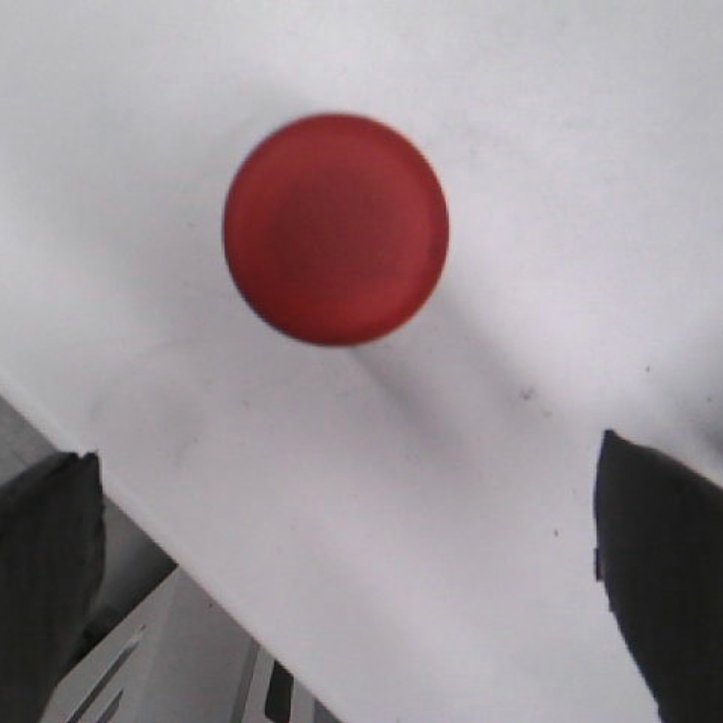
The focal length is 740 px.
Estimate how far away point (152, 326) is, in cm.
19.9
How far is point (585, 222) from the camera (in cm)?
20.1
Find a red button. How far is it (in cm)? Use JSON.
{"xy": [336, 217], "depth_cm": 12.3}
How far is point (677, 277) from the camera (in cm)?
20.6
